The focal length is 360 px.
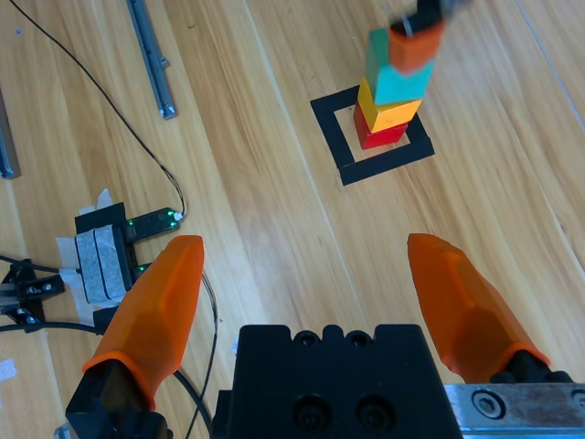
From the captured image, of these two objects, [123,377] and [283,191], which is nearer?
[123,377]

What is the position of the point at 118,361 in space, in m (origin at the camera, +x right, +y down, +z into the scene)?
(-0.041, 0.032, 0.084)

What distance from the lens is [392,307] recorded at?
0.35m

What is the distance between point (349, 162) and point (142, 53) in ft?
0.85

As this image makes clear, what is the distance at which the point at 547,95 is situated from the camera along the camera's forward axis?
37.8 centimetres

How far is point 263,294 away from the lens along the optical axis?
363mm

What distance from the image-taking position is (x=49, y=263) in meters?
0.38

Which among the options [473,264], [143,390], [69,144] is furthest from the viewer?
[69,144]

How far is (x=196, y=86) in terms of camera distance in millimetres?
401

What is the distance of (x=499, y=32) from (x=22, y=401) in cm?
63.7

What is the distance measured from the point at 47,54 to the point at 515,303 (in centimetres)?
58.2

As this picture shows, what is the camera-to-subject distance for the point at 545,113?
0.38 meters

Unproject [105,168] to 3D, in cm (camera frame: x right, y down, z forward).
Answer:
(-20.5, -6.4, 39.1)

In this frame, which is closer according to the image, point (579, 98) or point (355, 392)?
point (355, 392)

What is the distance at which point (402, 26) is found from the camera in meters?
0.20

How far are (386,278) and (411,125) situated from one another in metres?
0.17

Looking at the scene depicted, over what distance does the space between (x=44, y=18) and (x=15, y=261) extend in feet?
0.95

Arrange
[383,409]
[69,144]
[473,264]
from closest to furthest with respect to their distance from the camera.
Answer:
1. [383,409]
2. [473,264]
3. [69,144]

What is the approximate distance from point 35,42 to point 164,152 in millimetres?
216

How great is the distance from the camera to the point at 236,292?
0.36 metres

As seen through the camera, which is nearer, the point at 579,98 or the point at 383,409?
the point at 383,409

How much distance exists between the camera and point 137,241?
0.38 metres

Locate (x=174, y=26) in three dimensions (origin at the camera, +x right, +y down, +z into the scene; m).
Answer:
(-0.138, -0.234, 0.414)
